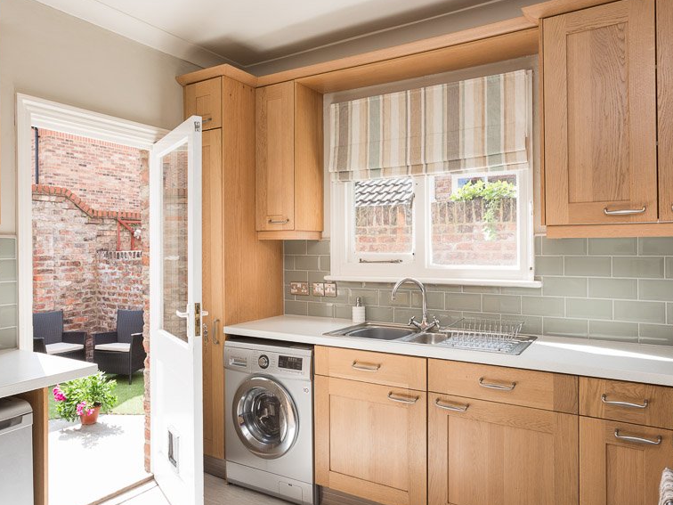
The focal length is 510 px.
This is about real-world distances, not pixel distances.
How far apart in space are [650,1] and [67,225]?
6080mm

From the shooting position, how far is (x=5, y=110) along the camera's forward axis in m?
2.40

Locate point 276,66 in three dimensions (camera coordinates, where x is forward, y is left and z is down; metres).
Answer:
(3.72, 0.45, -1.37)

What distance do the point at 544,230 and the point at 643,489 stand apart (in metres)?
1.29

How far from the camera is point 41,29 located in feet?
8.35

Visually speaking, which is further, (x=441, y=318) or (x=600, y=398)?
(x=441, y=318)

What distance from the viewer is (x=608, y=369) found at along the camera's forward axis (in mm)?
2120

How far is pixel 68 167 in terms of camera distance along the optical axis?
639 cm

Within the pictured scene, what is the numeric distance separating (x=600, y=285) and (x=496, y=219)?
658mm

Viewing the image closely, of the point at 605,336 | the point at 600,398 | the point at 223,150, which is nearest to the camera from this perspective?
the point at 600,398

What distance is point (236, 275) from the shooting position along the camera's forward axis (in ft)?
10.9

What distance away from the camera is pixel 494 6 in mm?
2908

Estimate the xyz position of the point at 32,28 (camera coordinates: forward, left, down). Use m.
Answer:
(2.50, 1.55, -1.14)

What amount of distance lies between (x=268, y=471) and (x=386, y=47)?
8.76 ft

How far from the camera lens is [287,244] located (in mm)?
3744

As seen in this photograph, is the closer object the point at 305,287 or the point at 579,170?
the point at 579,170

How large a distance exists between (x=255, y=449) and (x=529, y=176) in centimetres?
224

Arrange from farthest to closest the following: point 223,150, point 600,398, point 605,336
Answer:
point 223,150 → point 605,336 → point 600,398

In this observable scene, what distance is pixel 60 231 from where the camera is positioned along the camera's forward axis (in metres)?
6.02

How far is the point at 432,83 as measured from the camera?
10.5ft

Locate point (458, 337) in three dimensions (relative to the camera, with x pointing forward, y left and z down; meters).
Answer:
(2.88, -0.67, 0.47)

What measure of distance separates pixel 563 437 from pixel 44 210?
587 centimetres

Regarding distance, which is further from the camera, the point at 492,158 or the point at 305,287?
the point at 305,287
